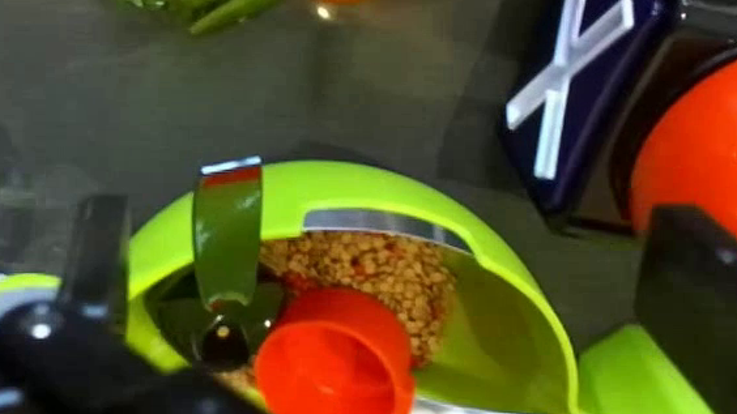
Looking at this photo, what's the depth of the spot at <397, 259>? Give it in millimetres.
The depth is 423 mm.
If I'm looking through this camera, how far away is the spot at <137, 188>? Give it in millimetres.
The depth is 400 mm.
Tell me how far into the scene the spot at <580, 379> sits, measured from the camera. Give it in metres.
0.483 m.
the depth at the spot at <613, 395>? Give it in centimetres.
Its depth is about 46.3 cm.
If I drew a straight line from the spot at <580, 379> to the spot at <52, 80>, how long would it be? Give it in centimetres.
Straight line: 28.4 cm.
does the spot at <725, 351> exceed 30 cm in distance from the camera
no
